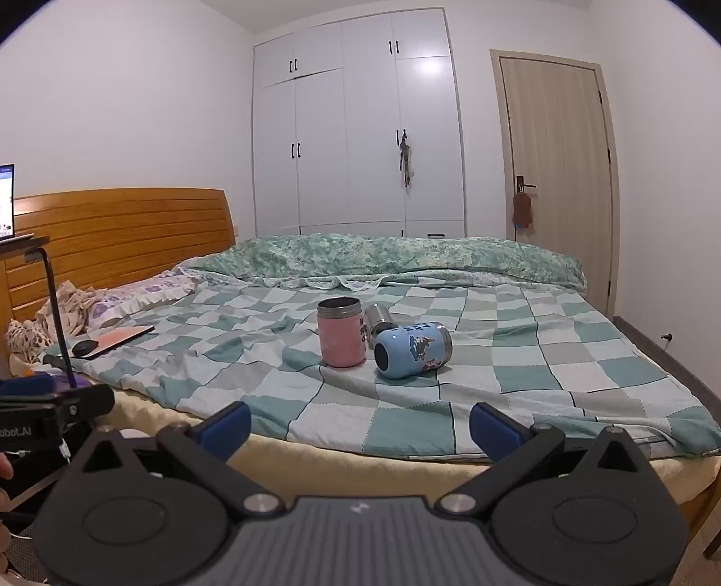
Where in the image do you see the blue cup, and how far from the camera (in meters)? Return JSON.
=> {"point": [412, 349], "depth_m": 0.52}
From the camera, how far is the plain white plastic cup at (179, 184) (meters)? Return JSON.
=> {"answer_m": null}
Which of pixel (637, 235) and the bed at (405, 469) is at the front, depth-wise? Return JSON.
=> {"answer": "bed at (405, 469)"}
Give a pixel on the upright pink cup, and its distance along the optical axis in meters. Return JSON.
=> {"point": [340, 336], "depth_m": 0.57}
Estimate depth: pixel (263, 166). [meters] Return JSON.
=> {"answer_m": 2.53}
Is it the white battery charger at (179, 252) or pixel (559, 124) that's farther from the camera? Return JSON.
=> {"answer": null}
